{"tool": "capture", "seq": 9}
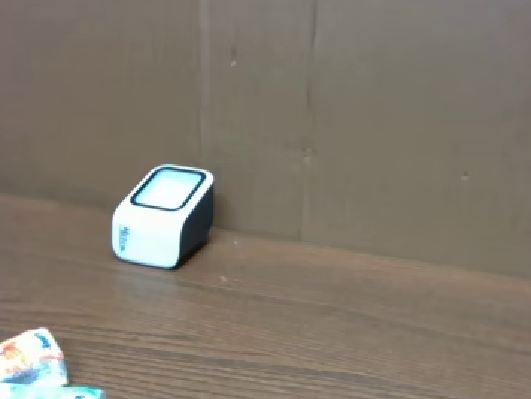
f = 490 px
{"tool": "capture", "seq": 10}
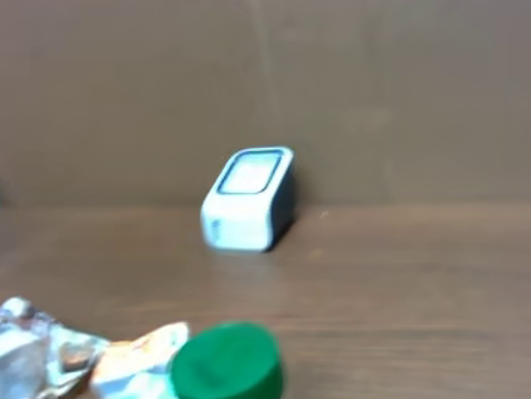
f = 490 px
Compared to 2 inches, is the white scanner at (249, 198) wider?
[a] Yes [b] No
a
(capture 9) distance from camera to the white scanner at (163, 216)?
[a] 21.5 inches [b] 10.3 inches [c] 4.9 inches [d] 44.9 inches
a
